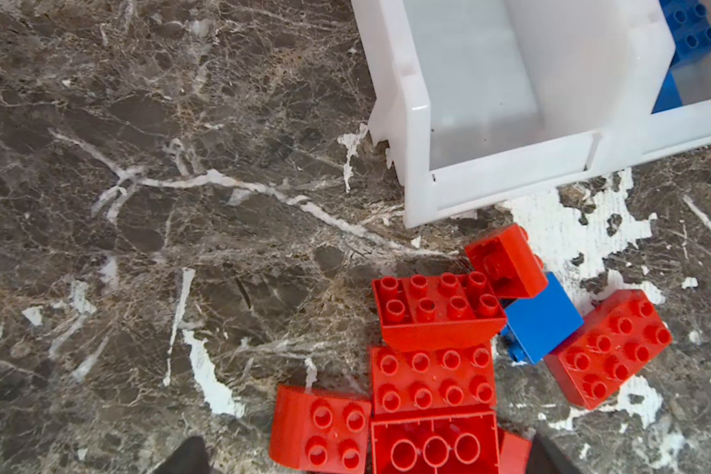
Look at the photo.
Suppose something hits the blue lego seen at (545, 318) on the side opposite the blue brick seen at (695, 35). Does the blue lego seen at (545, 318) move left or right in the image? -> right
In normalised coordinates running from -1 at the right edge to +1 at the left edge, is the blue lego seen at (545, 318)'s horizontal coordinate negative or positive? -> negative
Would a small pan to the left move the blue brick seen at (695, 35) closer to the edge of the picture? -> yes
